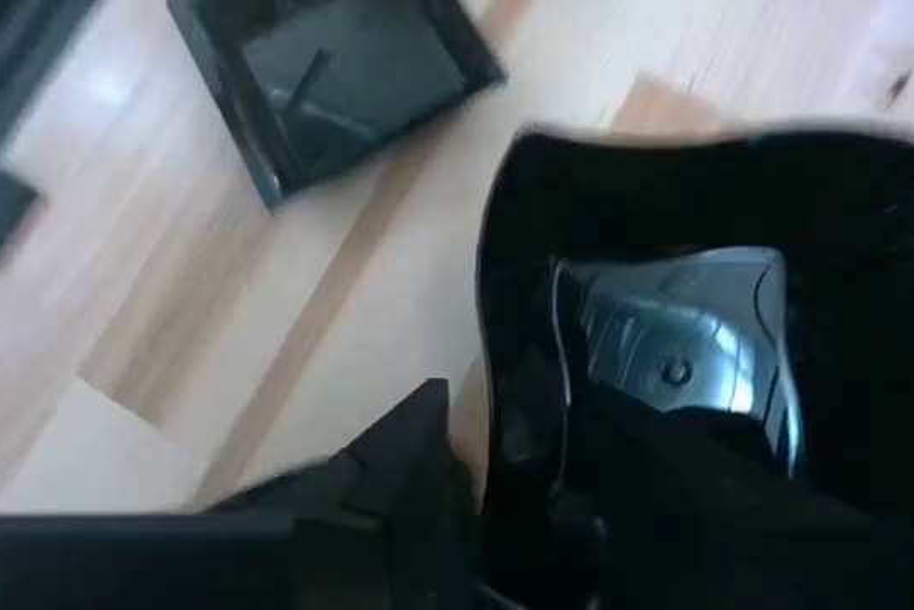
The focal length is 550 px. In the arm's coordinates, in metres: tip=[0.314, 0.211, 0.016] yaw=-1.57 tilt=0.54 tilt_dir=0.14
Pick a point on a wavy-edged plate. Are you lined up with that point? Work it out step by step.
Wavy-edged plate: at (870, 255)
Spot straight below the gripper: (516, 403)
Offset right in the image ≈ 0.067 m
Offset up in the image ≈ 0.027 m
Image right, in the arm's axes = (cos(yaw), sin(yaw)) = (cos(-1.57), sin(-1.57)) = (0.001, -1.000)
Image up, in the arm's axes = (-sin(yaw), cos(yaw)) = (1.000, 0.001)
Move = offset right × image right + offset up × image up = 0.067 × (0.001, -1.000) + 0.027 × (1.000, 0.001) = (0.027, -0.067) m
Goal = tip + move = (0.314, 0.211) + (0.027, -0.067) = (0.341, 0.144) m
Distance to move = √(0.027² + (-0.067)²) = 0.072 m
Lined up (within 0.02 m)? 0.072 ≥ 0.02, so no
